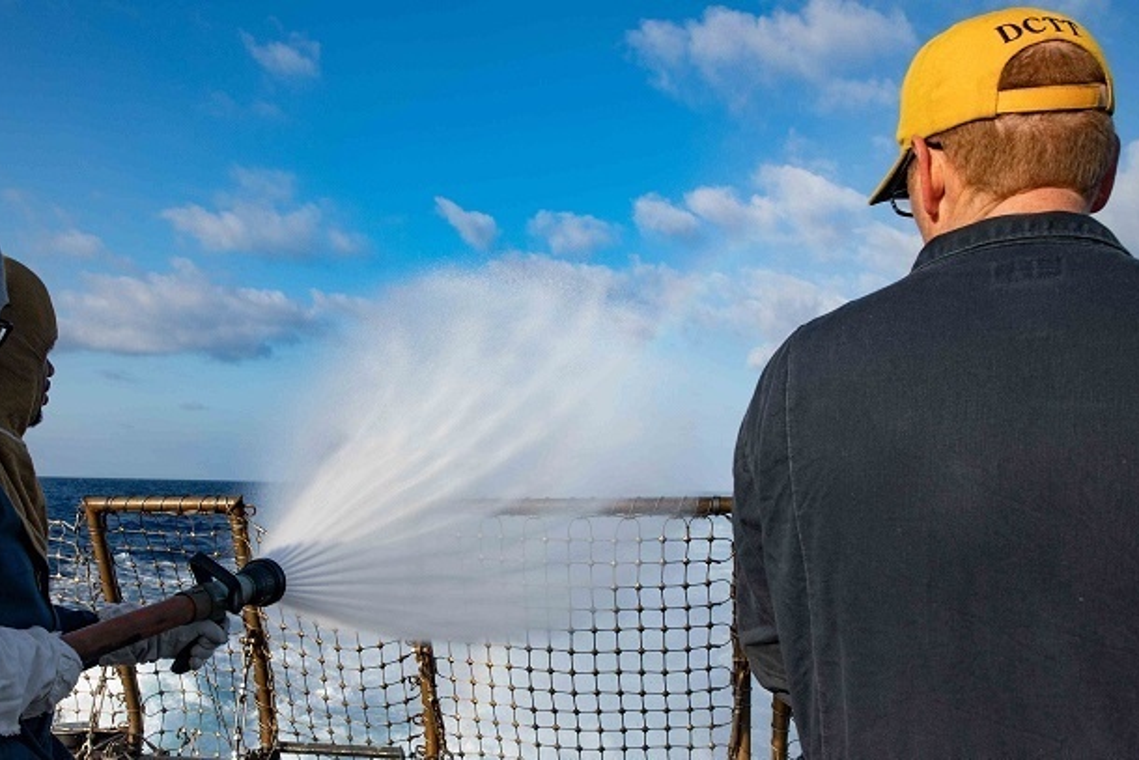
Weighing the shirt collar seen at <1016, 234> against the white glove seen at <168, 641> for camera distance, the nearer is the shirt collar.
